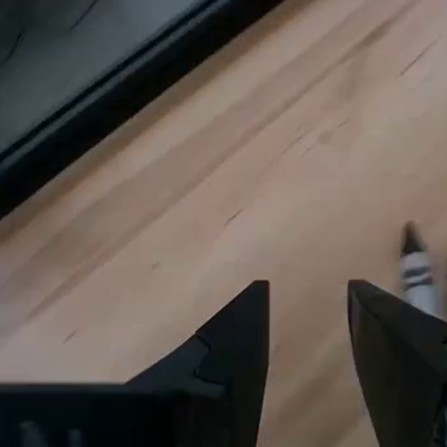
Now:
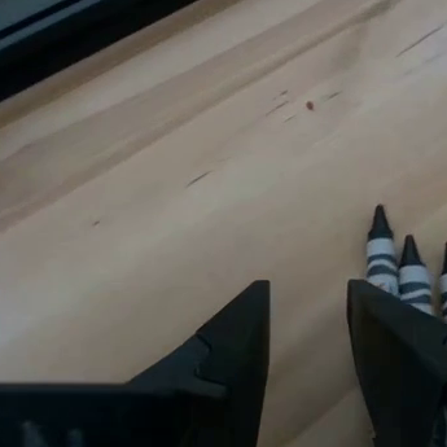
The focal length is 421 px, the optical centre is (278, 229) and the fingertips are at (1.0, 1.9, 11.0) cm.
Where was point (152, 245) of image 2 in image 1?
[204, 280]
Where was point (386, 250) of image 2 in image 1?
[422, 263]
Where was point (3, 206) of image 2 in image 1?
[75, 262]
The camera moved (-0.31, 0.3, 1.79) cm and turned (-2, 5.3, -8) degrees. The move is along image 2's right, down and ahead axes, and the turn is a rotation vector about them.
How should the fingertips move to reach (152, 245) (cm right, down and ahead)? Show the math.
Same point in image 1: (204, 280)
Lens distortion: small
With the camera's turn undone = (204, 280) rotated by (2, -5.3, 8) degrees = (158, 252)
Parallax in y = 252 - 245 = 7 px, too small to triangulate
Estimated depth ≈ 13.6 cm
Right of the camera = (x - centre x) × depth / focal length = (152 - 278) × 13.6 / 421 = -4.1 cm
Down from the camera = (y - centre y) × depth / focal length = (245 - 229) × 13.6 / 421 = 0.5 cm
Offset = (right, down, depth) - fingertips = (-4.1, 0.5, 13.6) - (1.0, 1.9, 11.0) = (-5.1, -1.4, 2.6) cm
Between the fingers? no
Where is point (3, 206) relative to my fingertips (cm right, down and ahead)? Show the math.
Same point in image 1: (75, 262)
Lens distortion: small, but the shift is too small to rely on once the turn is undone
Estimated depth ≈ 14.9 cm
Right of the camera ≈ -9.9 cm
Down from the camera ≈ -0.8 cm
Offset = (right, down, depth) - fingertips = (-9.9, -0.8, 14.9) - (1.0, 1.9, 11.0) = (-10.9, -2.7, 3.9) cm
Between the fingers? no
